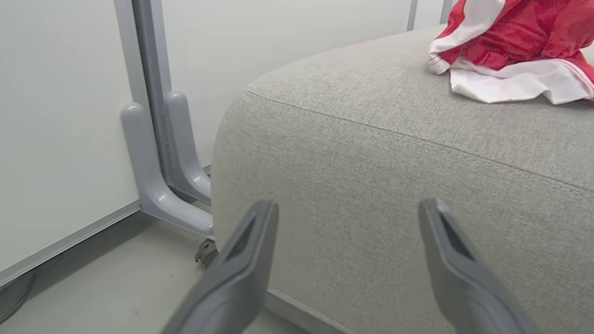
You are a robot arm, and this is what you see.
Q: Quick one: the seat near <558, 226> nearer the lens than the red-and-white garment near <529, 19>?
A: yes
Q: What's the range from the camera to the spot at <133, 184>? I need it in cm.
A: approx. 65.6 cm
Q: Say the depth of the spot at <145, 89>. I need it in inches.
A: approx. 24.8 in
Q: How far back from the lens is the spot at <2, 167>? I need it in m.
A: approx. 0.494 m
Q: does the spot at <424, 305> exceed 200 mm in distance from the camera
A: yes
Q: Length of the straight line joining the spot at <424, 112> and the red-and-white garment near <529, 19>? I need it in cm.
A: approx. 13.8 cm
